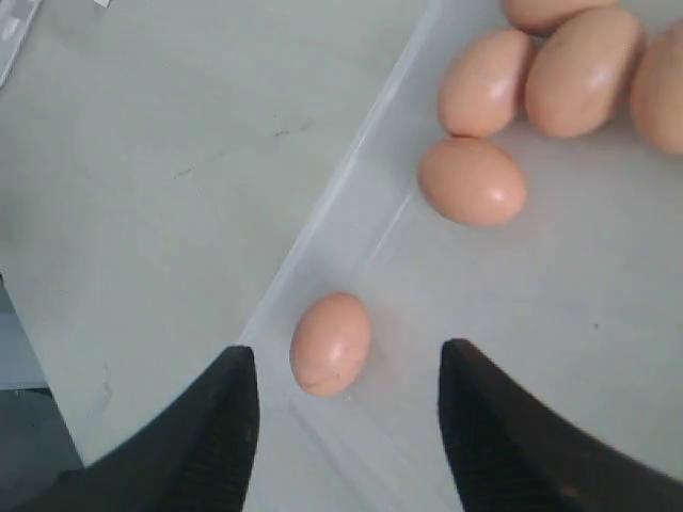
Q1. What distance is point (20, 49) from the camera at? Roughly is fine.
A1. It's roughly 33 in from the lens.

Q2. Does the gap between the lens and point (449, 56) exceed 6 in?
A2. Yes

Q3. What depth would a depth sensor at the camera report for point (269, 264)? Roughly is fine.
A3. Approximately 15 in.

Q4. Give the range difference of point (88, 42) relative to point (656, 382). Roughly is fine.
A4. Point (88, 42) is 18 in farther back.

